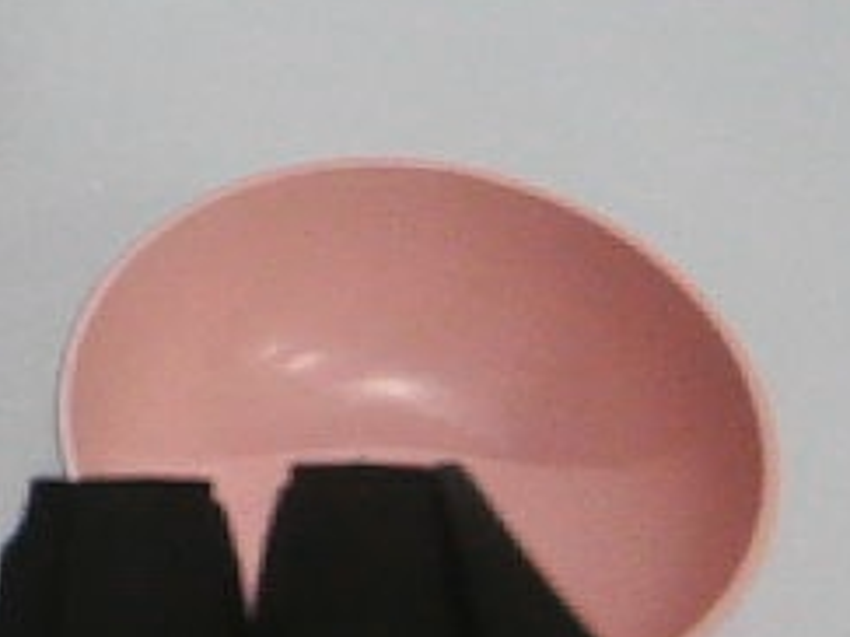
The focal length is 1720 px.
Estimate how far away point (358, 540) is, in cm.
10.4
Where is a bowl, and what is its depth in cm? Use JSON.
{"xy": [404, 313], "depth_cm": 38.9}
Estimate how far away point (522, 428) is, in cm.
37.7
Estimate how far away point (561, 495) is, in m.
0.365
